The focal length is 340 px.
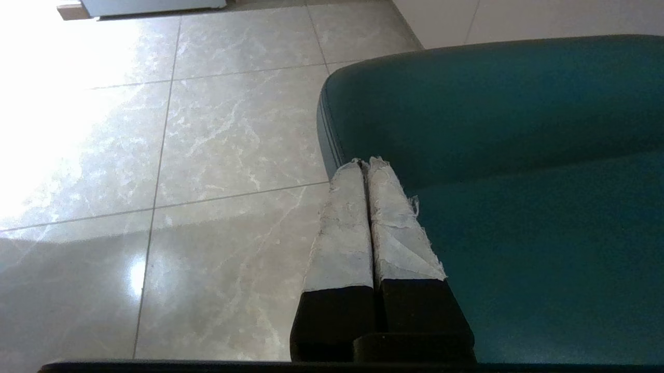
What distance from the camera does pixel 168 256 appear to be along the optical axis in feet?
2.864

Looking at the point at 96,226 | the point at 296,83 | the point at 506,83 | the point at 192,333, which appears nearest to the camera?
the point at 506,83

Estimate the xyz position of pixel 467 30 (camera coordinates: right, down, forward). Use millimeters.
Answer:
(396, -469, 985)

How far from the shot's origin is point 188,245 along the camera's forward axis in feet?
2.937

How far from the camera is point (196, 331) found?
767mm

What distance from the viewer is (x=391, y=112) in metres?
0.309

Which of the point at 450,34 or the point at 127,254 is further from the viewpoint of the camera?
the point at 450,34

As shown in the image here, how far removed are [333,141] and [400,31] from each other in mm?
1456

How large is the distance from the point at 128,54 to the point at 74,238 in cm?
87.1

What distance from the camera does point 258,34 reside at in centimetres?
151.9

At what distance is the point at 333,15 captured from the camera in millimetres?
1619

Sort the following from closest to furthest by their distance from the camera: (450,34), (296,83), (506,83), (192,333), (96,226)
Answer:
1. (506,83)
2. (192,333)
3. (96,226)
4. (450,34)
5. (296,83)

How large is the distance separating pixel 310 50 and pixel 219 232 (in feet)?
3.020

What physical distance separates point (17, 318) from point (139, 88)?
85.0 centimetres

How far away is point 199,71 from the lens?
1350 mm

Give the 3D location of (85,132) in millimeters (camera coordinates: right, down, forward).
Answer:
(-827, -193, 1126)

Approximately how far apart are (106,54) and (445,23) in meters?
1.341

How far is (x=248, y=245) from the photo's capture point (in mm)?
901

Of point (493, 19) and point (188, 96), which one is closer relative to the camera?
point (493, 19)

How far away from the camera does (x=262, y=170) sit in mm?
1056

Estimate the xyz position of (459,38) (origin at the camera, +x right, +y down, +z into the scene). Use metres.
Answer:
(0.389, -0.466, 1.029)

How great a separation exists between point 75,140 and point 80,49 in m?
0.562

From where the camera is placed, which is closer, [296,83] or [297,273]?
[297,273]
